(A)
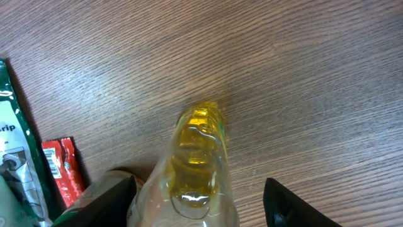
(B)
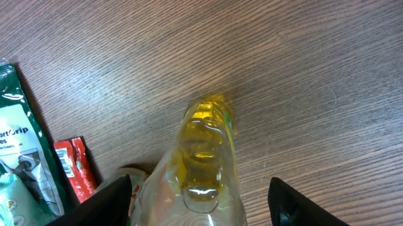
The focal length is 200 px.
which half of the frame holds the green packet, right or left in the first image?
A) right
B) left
B
